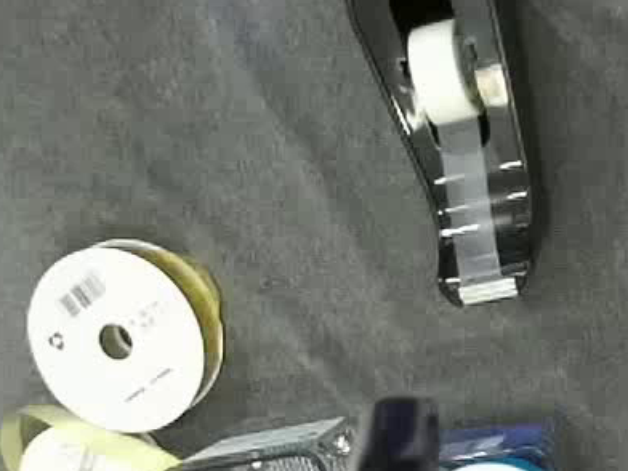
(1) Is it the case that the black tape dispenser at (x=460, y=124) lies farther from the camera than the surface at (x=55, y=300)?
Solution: No
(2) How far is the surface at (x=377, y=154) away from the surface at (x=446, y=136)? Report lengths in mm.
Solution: Roughly 64 millimetres
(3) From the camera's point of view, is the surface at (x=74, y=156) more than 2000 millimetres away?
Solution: No
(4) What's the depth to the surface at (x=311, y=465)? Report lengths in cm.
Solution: Roughly 61 centimetres
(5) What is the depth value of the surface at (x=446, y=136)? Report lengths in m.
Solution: Roughly 0.52 metres
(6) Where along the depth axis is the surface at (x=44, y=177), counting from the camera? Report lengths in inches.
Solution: Roughly 26 inches
